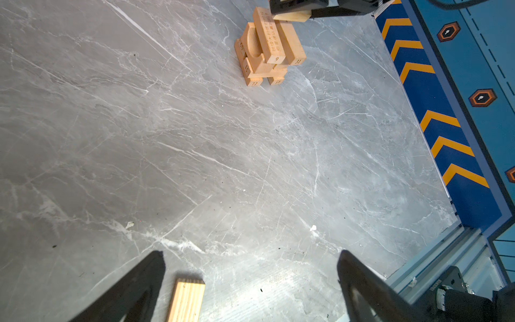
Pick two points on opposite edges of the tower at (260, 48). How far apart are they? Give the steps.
True size ≈ 9.7 cm
Opposite edges: (238, 58), (296, 33)
Size in pixels = √((296 − 238)² + (58 − 33)²) = 63 px
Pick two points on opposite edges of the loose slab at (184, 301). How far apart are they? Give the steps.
True size ≈ 3.1 cm
Opposite edges: (172, 298), (201, 305)
Size in pixels = √((201 − 172)² + (305 − 298)²) = 30 px
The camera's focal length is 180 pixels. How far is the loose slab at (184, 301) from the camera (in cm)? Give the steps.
Distance from the camera = focal length × true size ÷ size in pixels = 180 × 3.1 ÷ 30 = 18.6 cm
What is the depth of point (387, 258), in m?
0.334
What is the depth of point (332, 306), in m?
0.264
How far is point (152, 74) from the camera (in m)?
0.244
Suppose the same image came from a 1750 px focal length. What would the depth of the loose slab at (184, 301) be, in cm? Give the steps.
Distance from the camera = focal length × true size ÷ size in pixels = 1750 × 3.1 ÷ 30 = 180.8 cm
